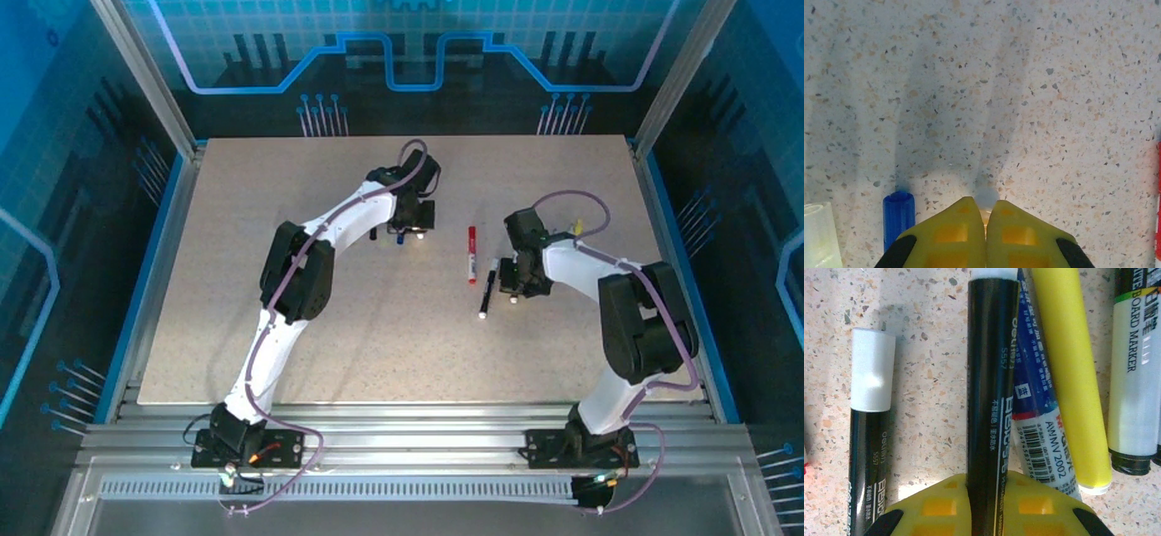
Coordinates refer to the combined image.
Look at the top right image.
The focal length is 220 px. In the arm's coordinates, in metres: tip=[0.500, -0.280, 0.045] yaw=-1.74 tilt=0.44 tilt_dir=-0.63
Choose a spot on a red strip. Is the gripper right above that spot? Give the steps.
Red strip: pixel (1157, 201)
Where the gripper would land: (975, 191)
Offset right in the picture ~ 0.120 m
Offset up in the picture ~ -0.014 m
Picture right, in the arm's axes = (cos(yaw), sin(yaw)) = (cos(-1.74), sin(-1.74)) = (-0.168, -0.986)
Picture up, in the arm's axes = (-sin(yaw), cos(yaw)) = (0.986, -0.168)
Move = offset right * picture right + offset up * picture up = 0.120 * (-0.168, -0.986) + (-0.014) * (0.986, -0.168) = (-0.034, -0.116) m
New position = tip + move = (0.500, -0.280) + (-0.034, -0.116) = (0.466, -0.396) m
Distance to move = sqrt((-0.034)**2 + (-0.116)**2) = 0.121 m
Lined up (within 0.02 m)? 0.121 >= 0.02, so no
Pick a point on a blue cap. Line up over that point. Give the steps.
Blue cap: pixel (899, 215)
Where the gripper would land: (975, 191)
Offset right in the picture ~ -0.040 m
Offset up in the picture ~ -0.005 m
Picture right, in the arm's axes = (cos(yaw), sin(yaw)) = (cos(-1.74), sin(-1.74)) = (-0.168, -0.986)
Picture up, in the arm's axes = (-sin(yaw), cos(yaw)) = (0.986, -0.168)
Move = offset right * picture right + offset up * picture up = -0.040 * (-0.168, -0.986) + (-0.005) * (0.986, -0.168) = (0.002, 0.040) m
New position = tip + move = (0.500, -0.280) + (0.002, 0.040) = (0.502, -0.240) m
Distance to move = sqrt(0.002**2 + 0.040**2) = 0.040 m
Lined up before the move (within 0.02 m)? 0.040 >= 0.02, so no
